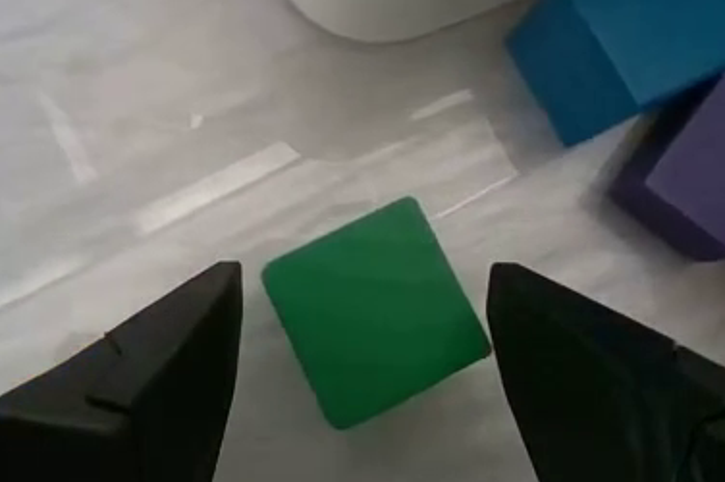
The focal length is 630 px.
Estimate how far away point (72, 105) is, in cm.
14.2
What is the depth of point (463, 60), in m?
0.145
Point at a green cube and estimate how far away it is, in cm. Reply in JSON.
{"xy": [373, 313], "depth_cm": 10.5}
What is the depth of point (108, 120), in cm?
14.1
